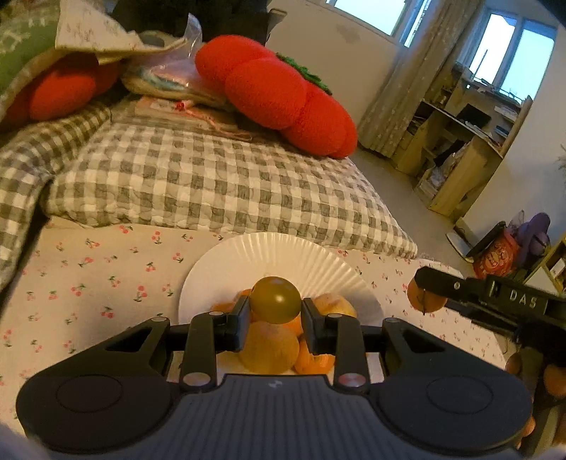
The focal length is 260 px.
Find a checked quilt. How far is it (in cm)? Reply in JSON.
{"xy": [212, 184], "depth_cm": 31.3}
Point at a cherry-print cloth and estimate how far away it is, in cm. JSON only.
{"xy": [88, 276], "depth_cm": 22.6}
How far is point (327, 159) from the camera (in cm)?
47.9
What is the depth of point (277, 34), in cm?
159.6
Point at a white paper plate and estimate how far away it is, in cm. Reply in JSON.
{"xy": [226, 262], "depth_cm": 26.3}
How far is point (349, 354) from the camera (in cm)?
7.1
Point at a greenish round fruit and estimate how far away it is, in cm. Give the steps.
Pixel: (275, 300)
Edge pixels: (274, 276), (274, 324)
Span in pixels = 324 − 276 = 48 px
Real span ≈ 2.8 cm
Distance = focal length × real span / span in pixels = 260 × 2.8 / 48 = 15.2 cm
